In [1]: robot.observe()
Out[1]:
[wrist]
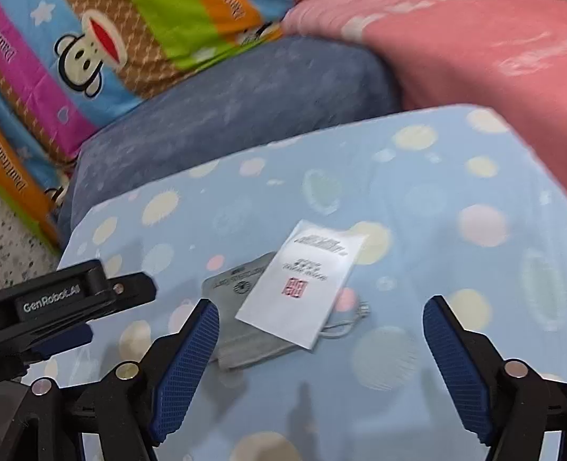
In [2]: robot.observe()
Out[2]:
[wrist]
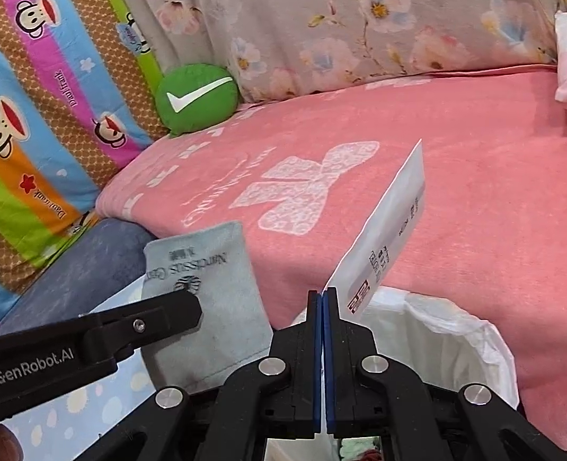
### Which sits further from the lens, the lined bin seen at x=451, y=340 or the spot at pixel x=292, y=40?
the spot at pixel x=292, y=40

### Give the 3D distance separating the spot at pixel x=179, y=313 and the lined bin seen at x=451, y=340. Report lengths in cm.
approx. 29.2 cm

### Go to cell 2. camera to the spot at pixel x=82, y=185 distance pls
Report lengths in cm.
approx. 106.6 cm

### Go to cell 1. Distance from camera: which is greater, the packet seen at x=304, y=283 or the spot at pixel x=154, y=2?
the spot at pixel x=154, y=2

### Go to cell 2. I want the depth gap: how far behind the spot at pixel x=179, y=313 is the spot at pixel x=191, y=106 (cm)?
approx. 109.3 cm

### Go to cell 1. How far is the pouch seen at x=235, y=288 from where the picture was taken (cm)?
approx. 26.1 cm

